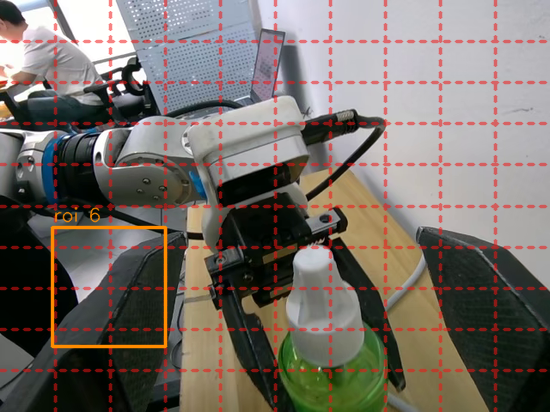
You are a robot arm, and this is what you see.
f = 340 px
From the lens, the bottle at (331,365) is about twelve centimetres away.
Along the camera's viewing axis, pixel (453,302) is eight centimetres out.
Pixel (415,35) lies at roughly thirty-four centimetres from the camera.
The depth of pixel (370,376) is twelve centimetres.
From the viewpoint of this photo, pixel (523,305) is six centimetres away.
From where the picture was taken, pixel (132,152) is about twenty-three centimetres away.
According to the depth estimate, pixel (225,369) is thirty-three centimetres from the camera.
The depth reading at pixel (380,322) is fifteen centimetres.
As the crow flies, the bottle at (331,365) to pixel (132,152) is nineteen centimetres.
